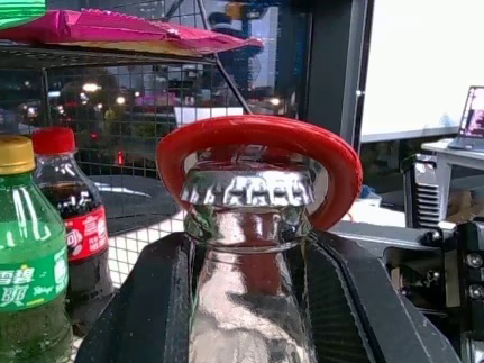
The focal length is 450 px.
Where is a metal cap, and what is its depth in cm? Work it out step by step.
Position in the image: (215, 184)
Opposite edges: (184, 184), (311, 184)
Size in pixels = 311 - 184 = 127 px
True size ≈ 2.7 cm
Depth = focal length × true size / size in pixels = 450 × 2.7 / 127 = 9.6 cm
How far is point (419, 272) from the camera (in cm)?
16.4
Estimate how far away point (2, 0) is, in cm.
15.4
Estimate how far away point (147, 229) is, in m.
0.583
